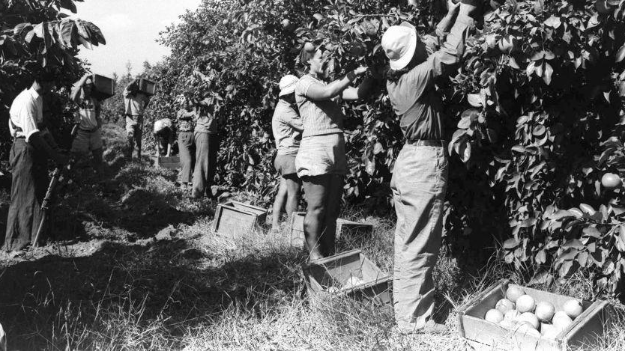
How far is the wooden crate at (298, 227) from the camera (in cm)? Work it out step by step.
Edge pixels: (298, 211), (296, 246)
True size ≈ 29.6 cm
Size in the image = √((298 − 296)² + (246 − 211)²) = 35 px
Focal length ≈ 560 px
Depth = focal length × true size ÷ size in the image = 560 × 29.6 ÷ 35 = 473.6 cm
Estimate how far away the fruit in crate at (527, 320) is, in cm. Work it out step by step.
Edge pixels: (517, 317), (539, 326)
True size ≈ 12.3 cm
Size in the image = √((539 − 517)² + (326 − 317)²) = 24 px
Depth = focal length × true size ÷ size in the image = 560 × 12.3 ÷ 24 = 287.0 cm
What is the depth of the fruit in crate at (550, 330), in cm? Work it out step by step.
Edge pixels: (539, 330), (561, 330)
True size ≈ 10.7 cm
Size in the image = 561 − 539 = 22 px
Depth = focal length × true size ÷ size in the image = 560 × 10.7 ÷ 22 = 272.4 cm
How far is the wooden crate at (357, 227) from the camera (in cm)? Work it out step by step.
Edge pixels: (336, 227), (373, 230)
True size ≈ 30.9 cm
Size in the image = √((373 − 336)² + (230 − 227)²) = 37 px
Depth = focal length × true size ÷ size in the image = 560 × 30.9 ÷ 37 = 467.7 cm
